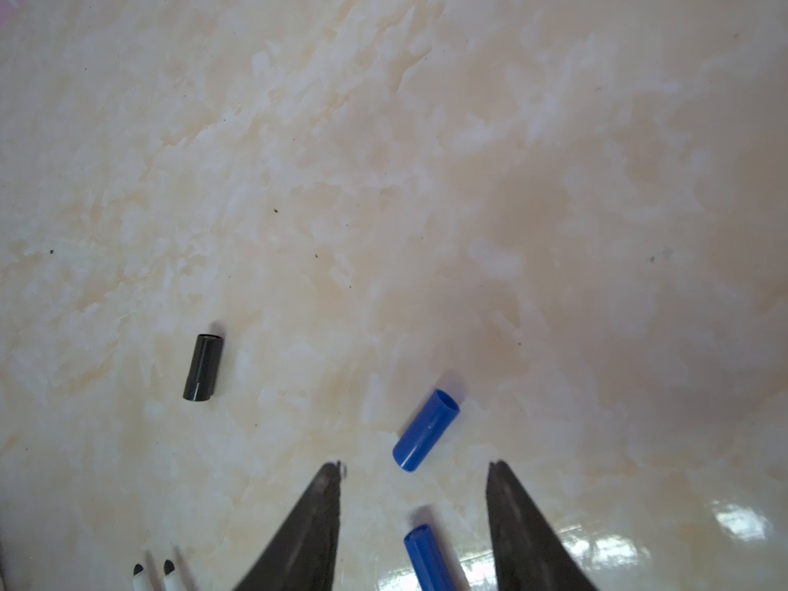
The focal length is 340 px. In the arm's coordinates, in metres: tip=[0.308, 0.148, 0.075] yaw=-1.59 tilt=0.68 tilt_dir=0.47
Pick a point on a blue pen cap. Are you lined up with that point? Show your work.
Blue pen cap: pixel (440, 409)
Spot straight below the gripper: (460, 422)
Offset right in the picture: about -0.006 m
Offset up in the picture: about 0.007 m
Picture right, in the arm's axes = (cos(yaw), sin(yaw)) = (cos(-1.59), sin(-1.59)) = (-0.019, -1.000)
Picture up, in the arm's axes = (-sin(yaw), cos(yaw)) = (1.000, -0.019)
Move = offset right * picture right + offset up * picture up = -0.006 * (-0.019, -1.000) + 0.007 * (1.000, -0.019) = (0.007, 0.006) m
Target = tip + move = (0.308, 0.148) + (0.007, 0.006) = (0.315, 0.154) m
Distance to move = sqrt(0.007^2 + 0.006^2) = 0.009 m
Lined up (within 0.02 m)? 0.009 < 0.02, so yes
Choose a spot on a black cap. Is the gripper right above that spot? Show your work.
Black cap: pixel (205, 363)
Spot straight below the gripper: (460, 422)
Offset right in the picture: about -0.144 m
Offset up in the picture: about 0.021 m
Picture right, in the arm's axes = (cos(yaw), sin(yaw)) = (cos(-1.59), sin(-1.59)) = (-0.019, -1.000)
Picture up, in the arm's axes = (-sin(yaw), cos(yaw)) = (1.000, -0.019)
Move = offset right * picture right + offset up * picture up = -0.144 * (-0.019, -1.000) + 0.021 * (1.000, -0.019) = (0.024, 0.144) m
Target = tip + move = (0.308, 0.148) + (0.024, 0.144) = (0.332, 0.292) m
Distance to move = sqrt(0.024^2 + 0.144^2) = 0.146 m
Lined up (within 0.02 m)? 0.146 >= 0.02, so no
